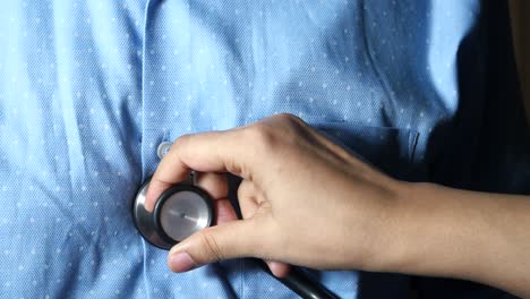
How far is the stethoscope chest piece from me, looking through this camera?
63.6 centimetres.

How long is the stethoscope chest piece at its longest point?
4.7 centimetres.

